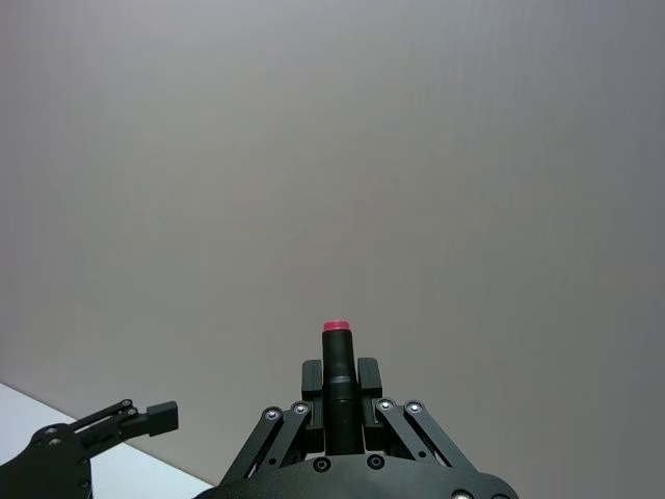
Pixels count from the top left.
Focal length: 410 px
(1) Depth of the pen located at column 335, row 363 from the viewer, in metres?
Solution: Approx. 0.150 metres
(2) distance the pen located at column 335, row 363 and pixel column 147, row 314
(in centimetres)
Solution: Approx. 43.0 centimetres
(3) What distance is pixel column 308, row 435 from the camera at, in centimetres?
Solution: Approx. 13.5 centimetres
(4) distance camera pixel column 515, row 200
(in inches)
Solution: Approx. 11.6 inches
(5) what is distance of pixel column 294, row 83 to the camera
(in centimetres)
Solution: Approx. 37.6 centimetres
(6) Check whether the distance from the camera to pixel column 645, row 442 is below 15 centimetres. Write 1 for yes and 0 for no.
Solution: 0
